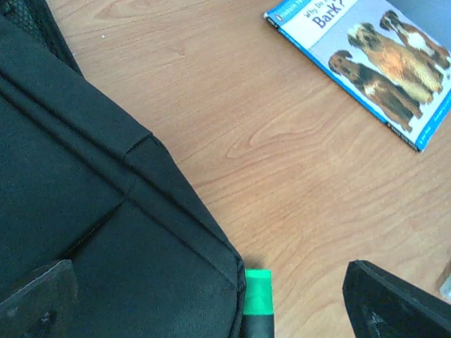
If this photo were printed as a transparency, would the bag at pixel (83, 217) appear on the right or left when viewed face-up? left
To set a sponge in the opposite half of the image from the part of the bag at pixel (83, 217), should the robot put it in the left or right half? right
